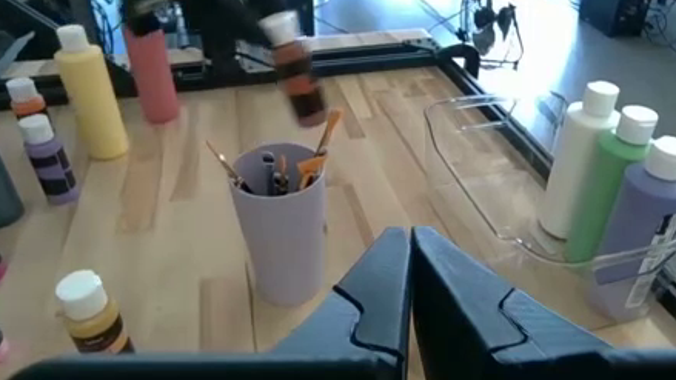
Pixel (581, 45) sits 9.7 feet from the camera.
Pixel (524, 17) appears at a camera distance of 11.0 feet.
In camera coordinates, pixel (71, 0) has a depth of 5.2 feet.
Pixel (364, 14) lies at a distance from pixel (629, 11) of about 5.6 feet.
Measured point to point, pixel (524, 17) and pixel (71, 0) are 9.4 feet apart.
Of the pair pixel (629, 11) and pixel (157, 243), the one farther out is pixel (629, 11).
From where the picture was taken, pixel (364, 14) is about 11.0 feet away.
